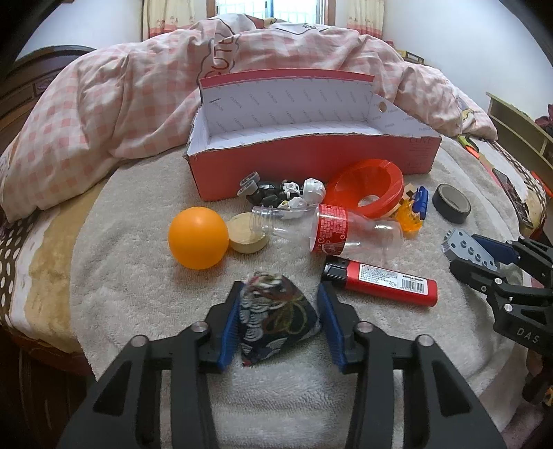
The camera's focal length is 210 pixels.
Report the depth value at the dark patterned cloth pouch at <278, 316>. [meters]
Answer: 0.087 m
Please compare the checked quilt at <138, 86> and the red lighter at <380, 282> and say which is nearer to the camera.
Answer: The red lighter
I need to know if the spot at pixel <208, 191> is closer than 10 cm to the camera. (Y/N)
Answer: N
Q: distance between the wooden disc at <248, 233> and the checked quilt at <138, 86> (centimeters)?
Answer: 27.5 cm
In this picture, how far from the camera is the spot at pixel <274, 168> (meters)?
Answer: 0.172 m
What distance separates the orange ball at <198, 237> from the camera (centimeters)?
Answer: 11.3 cm
